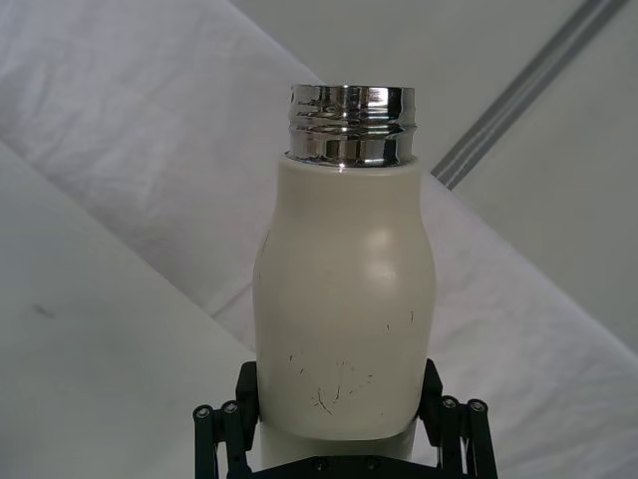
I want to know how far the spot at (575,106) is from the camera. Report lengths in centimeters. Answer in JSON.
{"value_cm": 66.7}
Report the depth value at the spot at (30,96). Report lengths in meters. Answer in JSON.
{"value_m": 0.534}
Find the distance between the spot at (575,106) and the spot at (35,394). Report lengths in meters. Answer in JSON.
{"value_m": 0.823}
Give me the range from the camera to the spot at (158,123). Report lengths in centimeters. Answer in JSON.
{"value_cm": 51.9}
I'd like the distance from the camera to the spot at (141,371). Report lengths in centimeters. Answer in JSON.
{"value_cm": 35.2}
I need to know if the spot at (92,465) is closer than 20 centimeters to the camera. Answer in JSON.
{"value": false}
